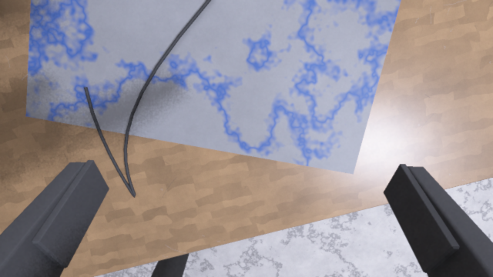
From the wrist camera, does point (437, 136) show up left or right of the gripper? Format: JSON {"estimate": "right"}
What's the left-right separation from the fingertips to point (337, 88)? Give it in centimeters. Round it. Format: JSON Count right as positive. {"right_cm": 9}
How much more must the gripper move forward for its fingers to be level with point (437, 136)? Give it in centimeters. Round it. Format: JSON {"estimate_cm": 15}
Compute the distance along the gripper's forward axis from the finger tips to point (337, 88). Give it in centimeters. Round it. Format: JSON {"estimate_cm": 17}
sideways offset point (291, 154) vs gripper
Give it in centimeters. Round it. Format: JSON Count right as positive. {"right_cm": 5}
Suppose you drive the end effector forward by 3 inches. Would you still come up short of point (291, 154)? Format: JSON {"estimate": true}
